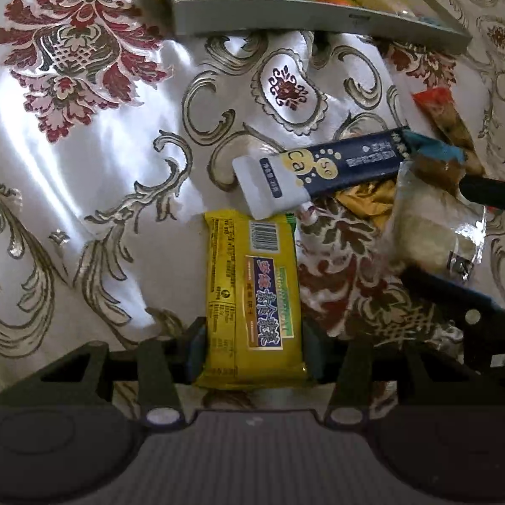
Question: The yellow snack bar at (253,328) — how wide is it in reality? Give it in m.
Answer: 0.047 m

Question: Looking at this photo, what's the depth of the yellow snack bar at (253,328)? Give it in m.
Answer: 0.148 m

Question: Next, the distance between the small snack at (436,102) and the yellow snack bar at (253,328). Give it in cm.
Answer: 28.6 cm

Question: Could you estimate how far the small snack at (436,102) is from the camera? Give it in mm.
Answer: 255 mm

